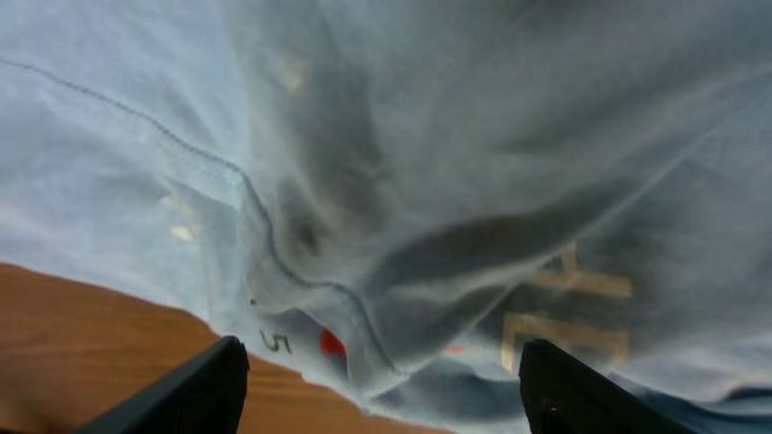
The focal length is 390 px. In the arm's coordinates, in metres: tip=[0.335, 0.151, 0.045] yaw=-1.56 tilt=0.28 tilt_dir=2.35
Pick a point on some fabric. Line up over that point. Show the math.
Fabric: pixel (414, 182)
Where the gripper would land: (408, 250)
Error right in the picture ~ 0.000 m
Error up in the picture ~ 0.022 m
Picture right, in the arm's axes = (cos(yaw), sin(yaw)) = (cos(-1.56), sin(-1.56)) = (0.011, -1.000)
Picture up, in the arm's axes = (-sin(yaw), cos(yaw)) = (1.000, 0.011)
Move = error right * picture right + error up * picture up = 0.000 * (0.011, -1.000) + 0.022 * (1.000, 0.011) = (0.022, 0.000) m
Target = tip + move = (0.335, 0.151) + (0.022, 0.000) = (0.357, 0.151) m
Distance to move = sqrt(0.022**2 + 0.000**2) = 0.022 m
Lined up before the move (within 0.02 m)? 0.022 >= 0.02, so no
